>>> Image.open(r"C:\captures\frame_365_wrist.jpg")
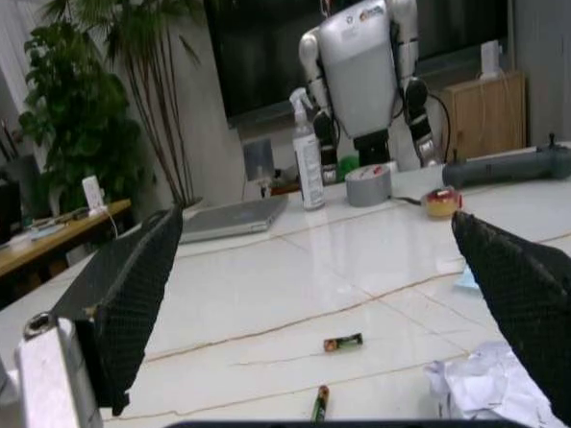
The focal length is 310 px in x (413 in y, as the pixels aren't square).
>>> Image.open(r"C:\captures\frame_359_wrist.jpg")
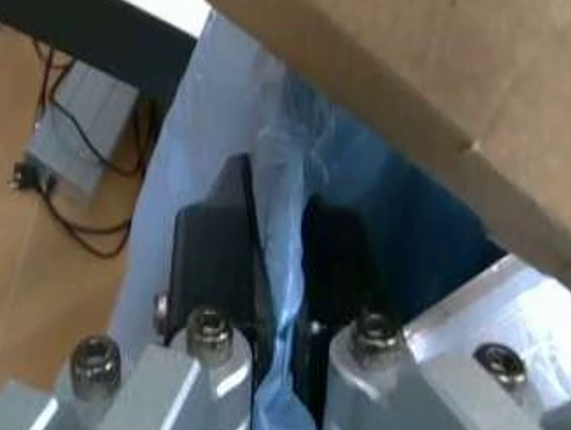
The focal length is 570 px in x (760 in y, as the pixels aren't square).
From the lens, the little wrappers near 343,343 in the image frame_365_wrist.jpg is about thirty-four centimetres away.
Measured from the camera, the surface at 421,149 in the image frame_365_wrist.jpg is ninety-five centimetres away.
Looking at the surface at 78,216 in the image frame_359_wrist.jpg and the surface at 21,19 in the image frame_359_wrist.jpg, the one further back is the surface at 78,216 in the image frame_359_wrist.jpg.
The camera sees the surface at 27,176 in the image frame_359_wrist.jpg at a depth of ninety-seven centimetres.
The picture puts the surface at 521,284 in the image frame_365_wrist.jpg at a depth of nine centimetres.
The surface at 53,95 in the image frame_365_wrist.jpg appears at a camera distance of two hundred forty-seven centimetres.
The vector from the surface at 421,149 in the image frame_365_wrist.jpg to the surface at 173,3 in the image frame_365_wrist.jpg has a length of two hundred fifteen centimetres.
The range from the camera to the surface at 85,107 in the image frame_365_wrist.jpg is two hundred fifty-three centimetres.
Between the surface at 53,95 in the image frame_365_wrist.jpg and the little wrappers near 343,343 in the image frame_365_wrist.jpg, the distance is two hundred ninety-eight centimetres.
